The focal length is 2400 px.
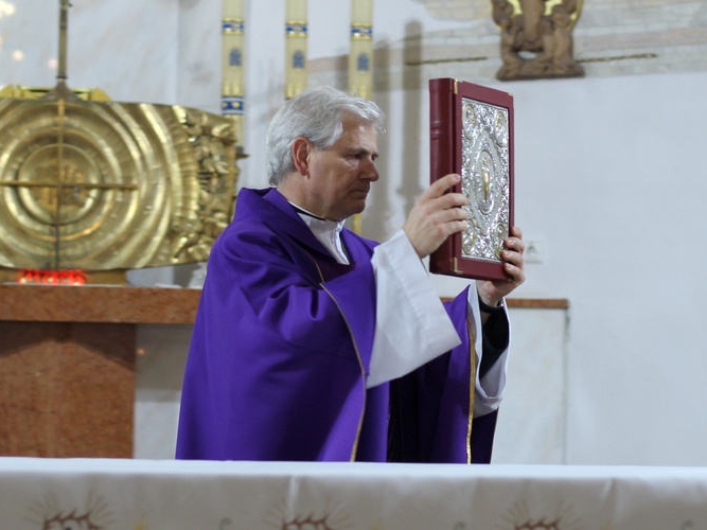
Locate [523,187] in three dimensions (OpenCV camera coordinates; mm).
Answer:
(892, -410, 12627)

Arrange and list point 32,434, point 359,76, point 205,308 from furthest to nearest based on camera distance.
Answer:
point 359,76 > point 32,434 > point 205,308

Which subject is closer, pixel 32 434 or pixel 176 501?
pixel 176 501

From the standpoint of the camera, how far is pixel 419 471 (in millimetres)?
3103

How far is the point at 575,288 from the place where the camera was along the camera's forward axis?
40.4 ft

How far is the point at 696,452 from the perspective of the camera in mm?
11793

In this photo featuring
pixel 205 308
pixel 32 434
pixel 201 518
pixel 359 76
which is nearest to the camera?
pixel 201 518

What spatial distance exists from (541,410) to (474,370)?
19.9ft

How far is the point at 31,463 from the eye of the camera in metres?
3.05

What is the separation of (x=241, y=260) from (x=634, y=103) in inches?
272

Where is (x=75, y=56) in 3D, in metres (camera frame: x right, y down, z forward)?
(-1.56, -1.17, 13.50)

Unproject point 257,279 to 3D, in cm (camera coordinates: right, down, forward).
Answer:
(-22, 3, 549)

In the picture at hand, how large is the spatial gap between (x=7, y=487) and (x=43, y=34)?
10.5 metres

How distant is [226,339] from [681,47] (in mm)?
6996

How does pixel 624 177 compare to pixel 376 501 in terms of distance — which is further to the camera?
pixel 624 177

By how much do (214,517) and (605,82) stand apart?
9574 mm

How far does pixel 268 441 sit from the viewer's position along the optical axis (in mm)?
5341

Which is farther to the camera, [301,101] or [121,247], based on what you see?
[121,247]

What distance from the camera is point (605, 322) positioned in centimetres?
1220

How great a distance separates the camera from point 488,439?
246 inches

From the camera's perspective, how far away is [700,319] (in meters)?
11.9

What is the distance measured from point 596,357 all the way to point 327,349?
280 inches

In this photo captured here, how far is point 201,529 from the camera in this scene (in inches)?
118
